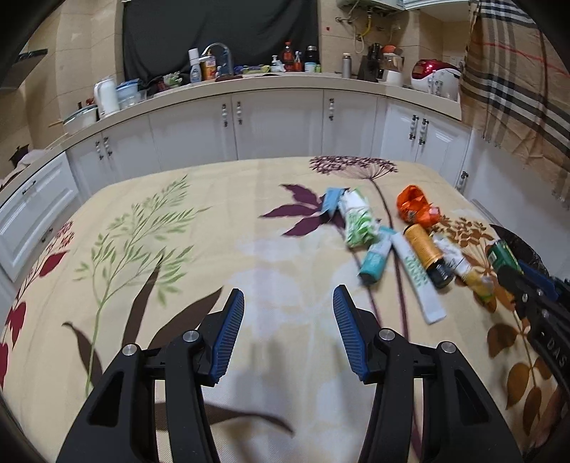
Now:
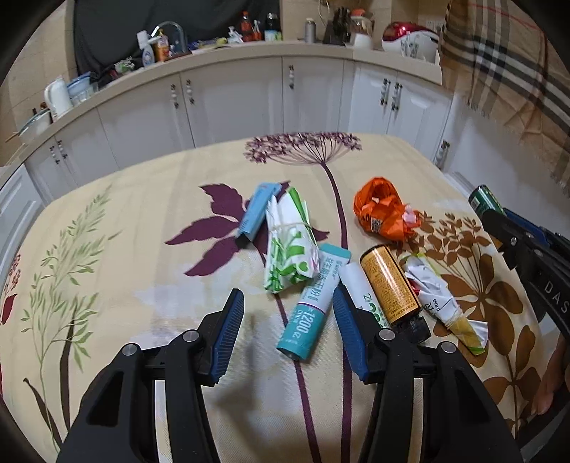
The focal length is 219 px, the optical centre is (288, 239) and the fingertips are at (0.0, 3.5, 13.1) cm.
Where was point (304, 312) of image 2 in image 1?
[374, 255]
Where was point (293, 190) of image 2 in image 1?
[357, 189]
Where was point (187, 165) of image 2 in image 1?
[264, 169]
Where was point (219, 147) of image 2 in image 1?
[287, 160]
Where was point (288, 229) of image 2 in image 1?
[358, 210]
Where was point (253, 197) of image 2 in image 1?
[326, 194]
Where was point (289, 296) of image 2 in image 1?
[359, 251]
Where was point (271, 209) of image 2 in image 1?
[345, 198]
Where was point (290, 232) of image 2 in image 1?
[360, 211]
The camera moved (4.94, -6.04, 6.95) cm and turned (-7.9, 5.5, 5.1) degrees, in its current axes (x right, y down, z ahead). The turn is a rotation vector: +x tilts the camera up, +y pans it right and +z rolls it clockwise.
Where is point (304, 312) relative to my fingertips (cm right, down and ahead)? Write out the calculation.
In image 1: (374, 255)
Lens distortion: small
Corrected for the turn = (374, 255) rotated by (7.9, -5.5, -5.1) degrees = (350, 218)
Disparity in y = 218 - 312 = -94 px
Pixels from centre = 218 - 239 = -21 px
Depth = (focal length * move down - pixels from centre * move ahead) / disparity = (219 * (-6.04) - (-21) * 6.95) / (-94) = (-1322.76 - (-145.95)) / (-94) = -1176.81 / (-94) = 12.5 cm
Right of the camera ≈ 1.0 cm
Down from the camera ≈ 4.3 cm
From the fingertips = (right, down, depth) - fingertips = (1.0, 4.3, 12.5) - (0.0, 3.5, 13.1) = (1.0, 0.8, -0.6) cm
Between the fingers? yes
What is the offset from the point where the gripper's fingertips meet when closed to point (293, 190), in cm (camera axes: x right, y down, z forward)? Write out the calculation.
In image 1: (357, 189)
Lens distortion: too large to triangulate
Estimated depth ≈ 18.3 cm
Right of the camera = (x - centre x) * depth / focal length = (293 - 288) * 18.3 / 219 = 0.4 cm
Down from the camera = (y - centre y) * depth / focal length = (190 - 239) * 18.3 / 219 = -4.1 cm
From the fingertips = (right, down, depth) - fingertips = (0.4, -4.1, 18.3) - (0.0, 3.5, 13.1) = (0.4, -7.6, 5.2) cm
Between the fingers? no
